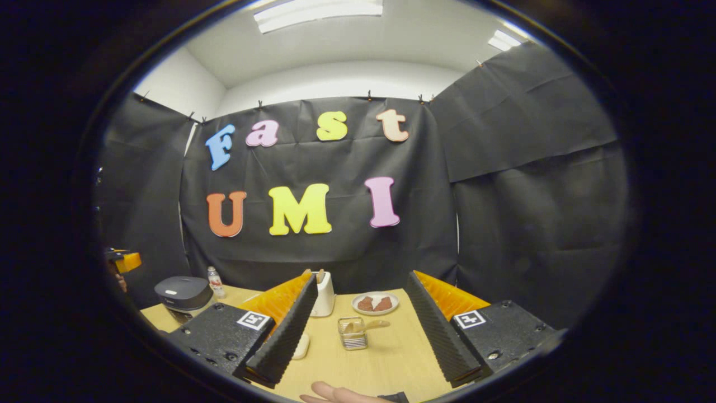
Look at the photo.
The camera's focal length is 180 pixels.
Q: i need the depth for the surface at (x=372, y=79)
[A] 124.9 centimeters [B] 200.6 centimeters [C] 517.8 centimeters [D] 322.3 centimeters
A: [A] 124.9 centimeters
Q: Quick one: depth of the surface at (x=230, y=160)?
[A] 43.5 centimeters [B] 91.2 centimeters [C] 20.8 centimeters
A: [B] 91.2 centimeters
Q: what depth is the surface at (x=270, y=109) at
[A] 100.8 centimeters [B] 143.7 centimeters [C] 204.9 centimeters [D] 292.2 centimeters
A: [A] 100.8 centimeters
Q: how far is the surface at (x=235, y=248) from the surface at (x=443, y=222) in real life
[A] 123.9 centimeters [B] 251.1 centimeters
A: [A] 123.9 centimeters
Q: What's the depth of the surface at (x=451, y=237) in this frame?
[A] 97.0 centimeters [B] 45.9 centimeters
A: [A] 97.0 centimeters
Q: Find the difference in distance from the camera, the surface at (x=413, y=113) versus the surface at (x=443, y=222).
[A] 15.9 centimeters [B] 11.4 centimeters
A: [A] 15.9 centimeters
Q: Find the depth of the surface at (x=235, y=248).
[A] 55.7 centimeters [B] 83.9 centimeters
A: [B] 83.9 centimeters
